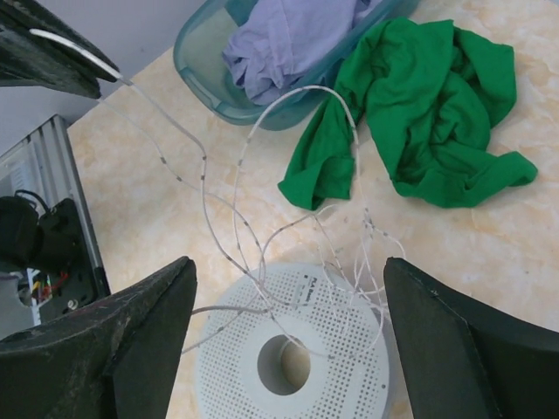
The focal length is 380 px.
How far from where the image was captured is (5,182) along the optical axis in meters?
0.745

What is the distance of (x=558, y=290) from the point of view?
0.345 m

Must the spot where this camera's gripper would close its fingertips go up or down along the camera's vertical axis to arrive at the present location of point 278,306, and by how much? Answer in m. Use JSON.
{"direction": "down", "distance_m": 0.077}

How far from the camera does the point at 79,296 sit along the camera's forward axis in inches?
22.06

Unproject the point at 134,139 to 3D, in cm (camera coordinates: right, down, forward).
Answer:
(-24.4, -11.8, 65.2)

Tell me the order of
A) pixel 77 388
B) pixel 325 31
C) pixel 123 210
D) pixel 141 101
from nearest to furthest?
pixel 77 388 → pixel 325 31 → pixel 123 210 → pixel 141 101

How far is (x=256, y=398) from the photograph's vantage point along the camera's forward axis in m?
0.358

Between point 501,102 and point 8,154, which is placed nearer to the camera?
point 501,102

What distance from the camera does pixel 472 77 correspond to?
425 mm

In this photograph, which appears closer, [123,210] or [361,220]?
[361,220]

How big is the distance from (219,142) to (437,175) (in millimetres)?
324

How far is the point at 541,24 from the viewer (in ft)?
1.449

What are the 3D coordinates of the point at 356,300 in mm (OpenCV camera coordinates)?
(73, 86, 351)

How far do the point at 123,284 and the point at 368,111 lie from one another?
1.355ft

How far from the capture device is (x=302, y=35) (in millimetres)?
503

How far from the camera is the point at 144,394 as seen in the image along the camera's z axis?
0.099 metres

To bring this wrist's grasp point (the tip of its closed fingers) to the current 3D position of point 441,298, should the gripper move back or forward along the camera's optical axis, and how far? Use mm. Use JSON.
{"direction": "back", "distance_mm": 53}

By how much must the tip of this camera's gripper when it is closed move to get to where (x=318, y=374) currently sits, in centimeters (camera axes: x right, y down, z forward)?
(3.1, 13.1, 19.5)

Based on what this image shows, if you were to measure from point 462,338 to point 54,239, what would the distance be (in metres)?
0.612

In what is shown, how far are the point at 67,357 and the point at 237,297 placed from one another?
340 millimetres

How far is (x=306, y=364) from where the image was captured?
0.407 metres

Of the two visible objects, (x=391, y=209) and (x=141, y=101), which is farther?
(x=141, y=101)

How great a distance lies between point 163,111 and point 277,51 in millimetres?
229

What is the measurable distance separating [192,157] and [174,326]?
1.603ft

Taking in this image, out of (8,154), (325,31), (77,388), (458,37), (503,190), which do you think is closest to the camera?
(77,388)

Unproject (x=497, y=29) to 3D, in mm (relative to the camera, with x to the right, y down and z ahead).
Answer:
(278, -230, 462)

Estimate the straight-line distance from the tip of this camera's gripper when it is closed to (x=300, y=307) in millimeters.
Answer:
235
